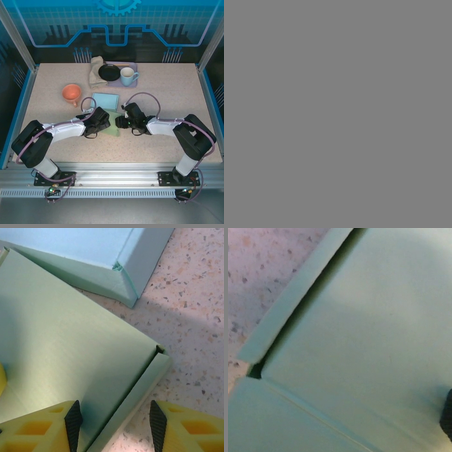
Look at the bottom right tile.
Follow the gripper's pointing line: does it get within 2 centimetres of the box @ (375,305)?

no

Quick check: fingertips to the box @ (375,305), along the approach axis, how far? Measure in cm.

1.5 centimetres

